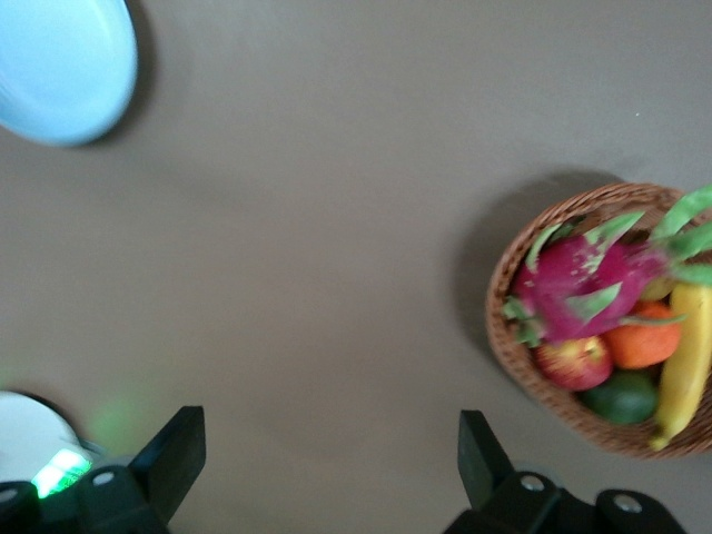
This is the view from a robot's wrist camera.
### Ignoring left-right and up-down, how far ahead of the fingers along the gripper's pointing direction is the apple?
26.8 centimetres

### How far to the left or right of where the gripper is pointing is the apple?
right 22.7 centimetres

